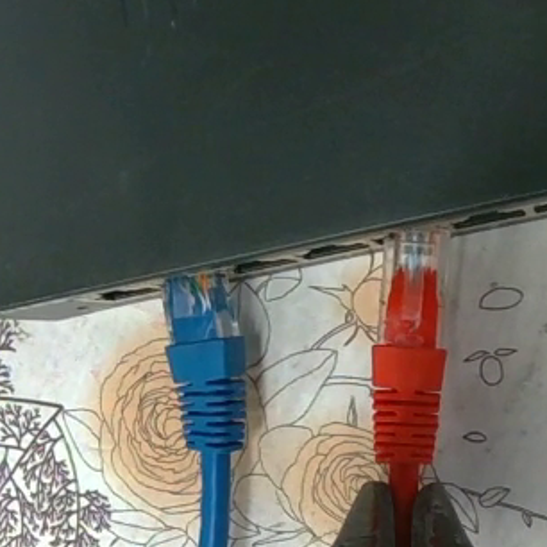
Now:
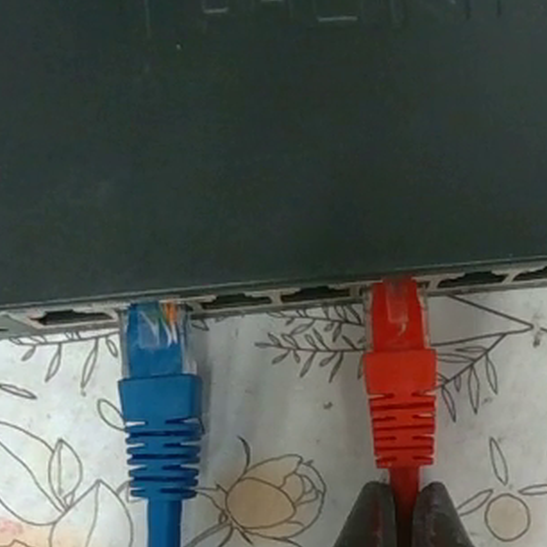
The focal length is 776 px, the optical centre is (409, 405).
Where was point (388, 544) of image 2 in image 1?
on the gripper
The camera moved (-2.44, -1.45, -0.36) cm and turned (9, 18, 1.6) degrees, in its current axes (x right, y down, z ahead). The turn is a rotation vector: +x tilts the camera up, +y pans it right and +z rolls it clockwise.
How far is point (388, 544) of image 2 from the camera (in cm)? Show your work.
In image 1: it moves with the camera, so can't triangulate
Estimated depth ≈ 11.0 cm
